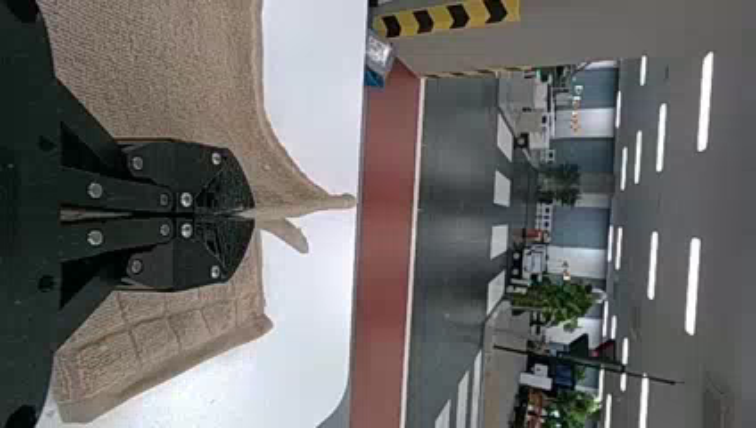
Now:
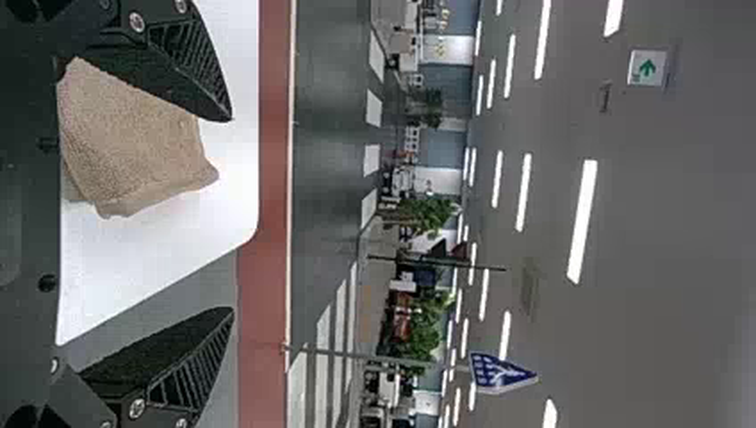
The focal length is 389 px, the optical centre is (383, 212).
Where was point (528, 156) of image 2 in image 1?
[696, 240]
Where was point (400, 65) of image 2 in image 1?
[529, 143]
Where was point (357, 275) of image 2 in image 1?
[482, 366]
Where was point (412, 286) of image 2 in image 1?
[547, 382]
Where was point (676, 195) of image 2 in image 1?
out of view
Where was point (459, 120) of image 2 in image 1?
[599, 195]
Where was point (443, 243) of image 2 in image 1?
[584, 338]
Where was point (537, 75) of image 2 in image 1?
[701, 146]
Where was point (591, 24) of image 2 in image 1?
out of view
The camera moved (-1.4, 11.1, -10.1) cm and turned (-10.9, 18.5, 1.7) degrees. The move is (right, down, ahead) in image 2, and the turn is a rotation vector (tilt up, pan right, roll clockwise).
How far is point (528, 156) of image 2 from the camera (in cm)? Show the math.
Same point in image 1: (696, 240)
Lens distortion: small
Without the rotation = (696, 240) rotated by (10.9, -18.5, -1.7) degrees = (528, 161)
Disparity in y = 161 − 156 = 5 px, too small to triangulate
Estimated depth ≈ 626.6 cm
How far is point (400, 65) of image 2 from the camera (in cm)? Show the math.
Same point in image 1: (529, 143)
Lens distortion: small
Without the rotation = (529, 143) rotated by (10.9, -18.5, -1.7) degrees = (398, 67)
Disparity in x = 398 − 400 = -2 px, too small to triangulate
Estimated depth ≈ 873.9 cm
